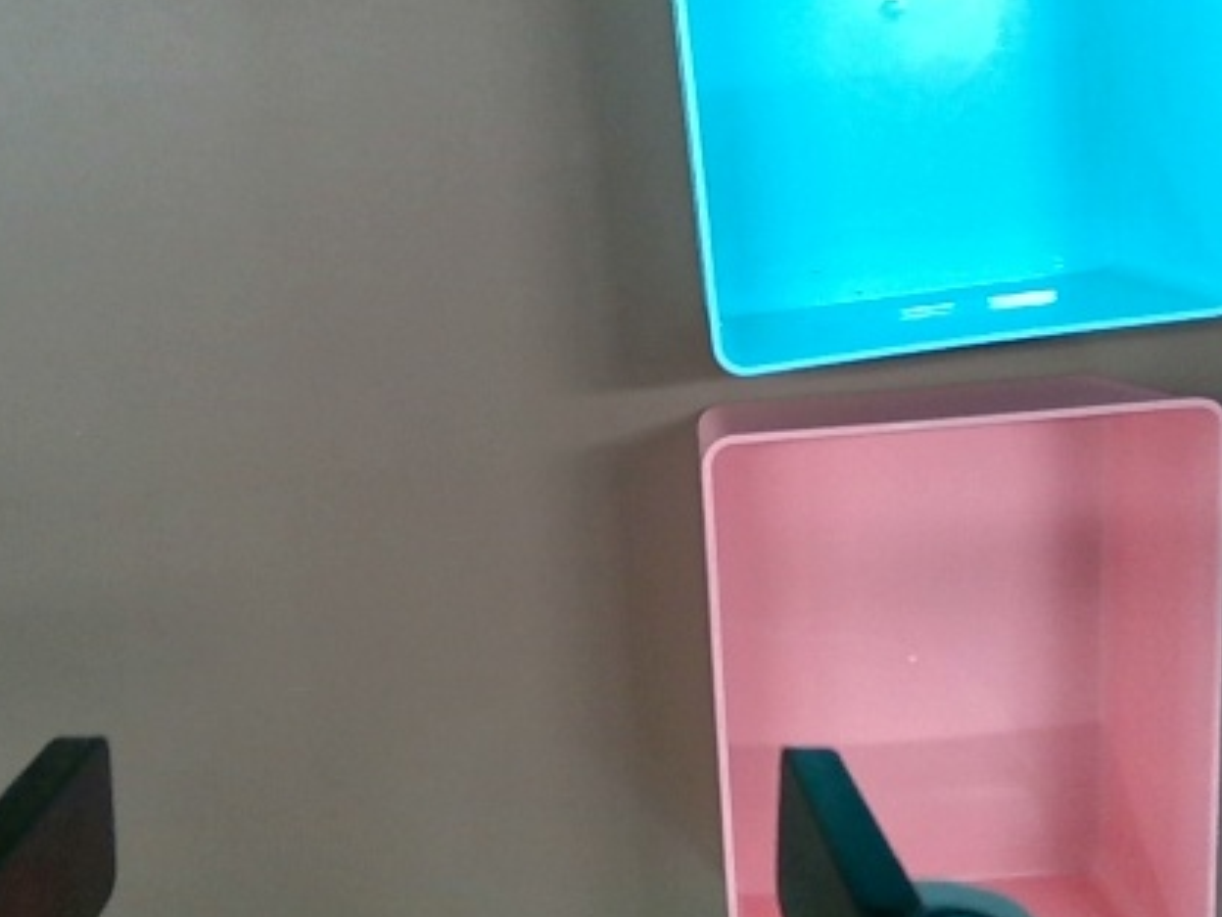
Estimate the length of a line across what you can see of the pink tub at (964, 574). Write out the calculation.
Actual span ≈ 25.7 cm
Edge pixels: (716, 718), (1221, 689)
Span in pixels = √((1221 − 716)² + (718 − 689)²) = 506 px
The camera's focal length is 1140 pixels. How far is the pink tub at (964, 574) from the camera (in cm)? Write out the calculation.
Distance from the camera = focal length × actual span / span in pixels = 1140 × 25.7 / 506 = 57.9 cm
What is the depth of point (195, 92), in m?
0.600
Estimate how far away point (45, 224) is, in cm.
61.4
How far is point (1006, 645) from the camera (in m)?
0.643
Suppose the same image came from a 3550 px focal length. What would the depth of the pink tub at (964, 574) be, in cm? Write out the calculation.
Distance from the camera = focal length × actual span / span in pixels = 3550 × 25.7 / 506 = 180.3 cm
